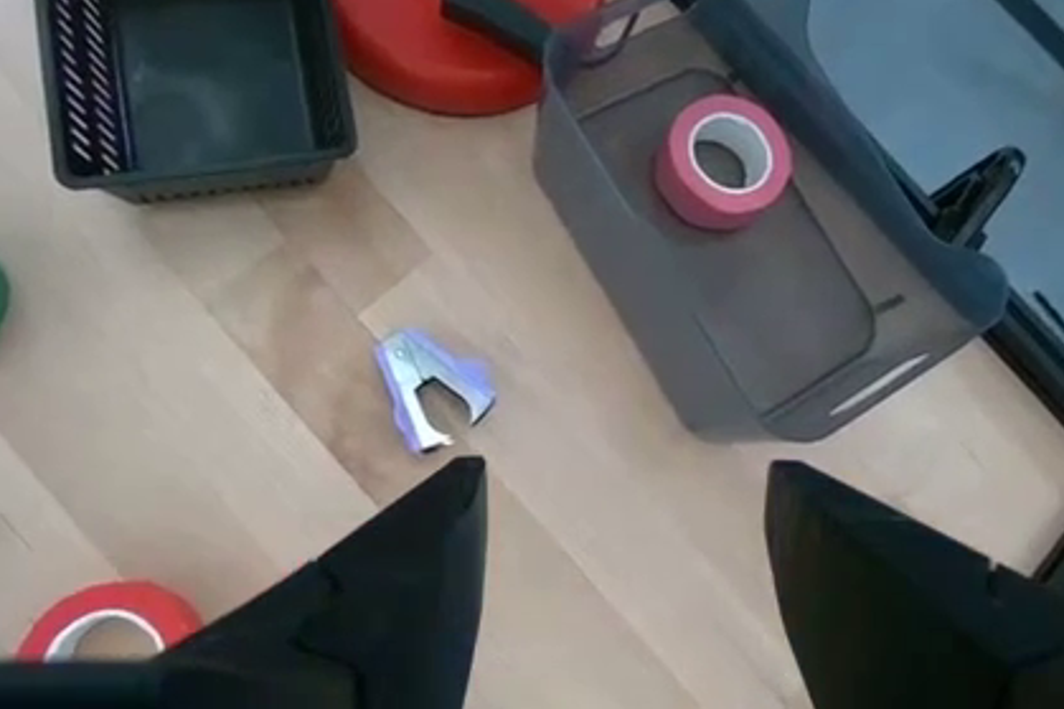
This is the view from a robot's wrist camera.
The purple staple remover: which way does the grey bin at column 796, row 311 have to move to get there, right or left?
left
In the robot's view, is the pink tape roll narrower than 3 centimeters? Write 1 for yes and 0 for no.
0
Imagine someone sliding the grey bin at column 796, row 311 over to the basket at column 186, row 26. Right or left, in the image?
left
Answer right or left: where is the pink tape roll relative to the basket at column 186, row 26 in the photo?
right
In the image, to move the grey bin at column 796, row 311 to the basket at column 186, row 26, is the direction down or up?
up
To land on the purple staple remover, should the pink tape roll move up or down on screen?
down
